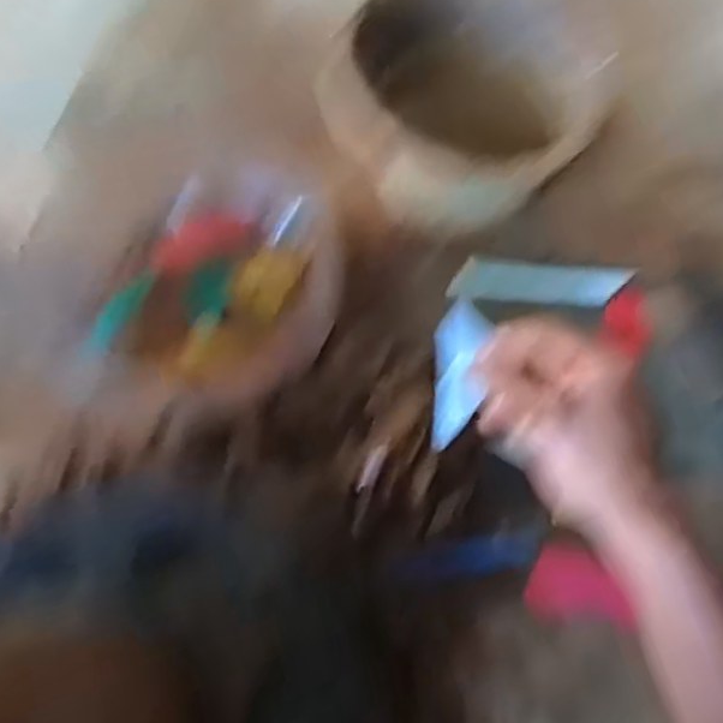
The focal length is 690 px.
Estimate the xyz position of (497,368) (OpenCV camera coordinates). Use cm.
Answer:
(8.2, 0.4, 40.2)

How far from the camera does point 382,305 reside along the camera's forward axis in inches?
27.71

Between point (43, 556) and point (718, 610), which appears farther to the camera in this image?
point (43, 556)

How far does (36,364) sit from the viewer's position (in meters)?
0.796

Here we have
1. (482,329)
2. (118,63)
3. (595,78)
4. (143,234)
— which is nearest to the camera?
(482,329)

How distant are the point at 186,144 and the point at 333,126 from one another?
0.709 feet

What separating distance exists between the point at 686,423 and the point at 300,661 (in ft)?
1.322

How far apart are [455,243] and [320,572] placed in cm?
34.5

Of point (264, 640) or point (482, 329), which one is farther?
point (264, 640)

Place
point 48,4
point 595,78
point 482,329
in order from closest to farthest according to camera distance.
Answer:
point 482,329
point 595,78
point 48,4

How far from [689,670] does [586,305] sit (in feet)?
1.342

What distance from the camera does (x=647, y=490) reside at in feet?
1.127

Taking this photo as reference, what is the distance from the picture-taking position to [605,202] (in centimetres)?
68.1

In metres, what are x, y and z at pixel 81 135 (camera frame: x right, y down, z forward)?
(-0.268, -0.226, 0.748)

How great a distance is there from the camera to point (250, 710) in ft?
1.699

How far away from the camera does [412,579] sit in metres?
0.608

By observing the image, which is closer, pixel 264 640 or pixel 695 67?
pixel 264 640

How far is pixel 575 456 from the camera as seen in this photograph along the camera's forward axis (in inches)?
14.32

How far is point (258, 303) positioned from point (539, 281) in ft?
0.912

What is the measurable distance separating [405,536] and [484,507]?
7.5 cm

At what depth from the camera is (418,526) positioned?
61.9cm

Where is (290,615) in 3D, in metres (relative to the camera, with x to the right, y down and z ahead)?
(-0.050, 0.199, 0.571)

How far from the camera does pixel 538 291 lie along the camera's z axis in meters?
0.686
